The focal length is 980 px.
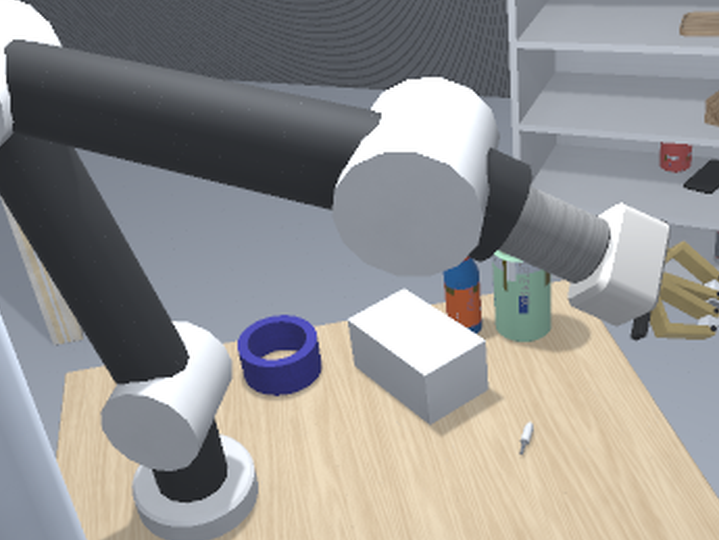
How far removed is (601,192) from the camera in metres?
2.54

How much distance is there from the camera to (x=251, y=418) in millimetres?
1207

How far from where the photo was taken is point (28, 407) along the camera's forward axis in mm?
657

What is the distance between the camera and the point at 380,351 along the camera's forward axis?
119.0cm

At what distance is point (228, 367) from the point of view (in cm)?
104.2

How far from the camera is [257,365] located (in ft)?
3.98

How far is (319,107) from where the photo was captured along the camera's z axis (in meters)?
0.75

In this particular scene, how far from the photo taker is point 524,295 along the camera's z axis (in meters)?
1.23
